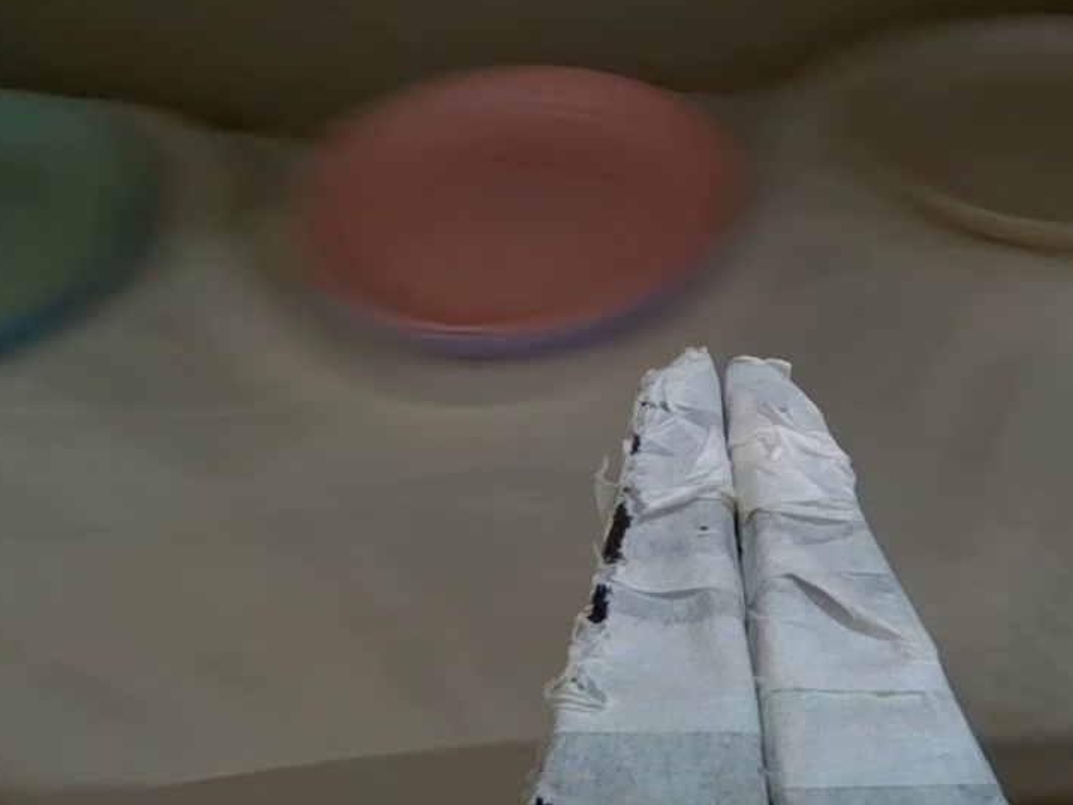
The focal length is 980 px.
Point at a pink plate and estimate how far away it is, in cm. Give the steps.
Pixel: (521, 192)
Endpoints: (303, 202), (732, 202)
Span in the image = 732 − 303 = 429 px
Actual span ≈ 19.5 cm
Distance from the camera = focal length × actual span ÷ span in the image = 980 × 19.5 ÷ 429 = 44.5 cm
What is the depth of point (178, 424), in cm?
38.7
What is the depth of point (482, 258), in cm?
44.8
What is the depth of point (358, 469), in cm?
38.1
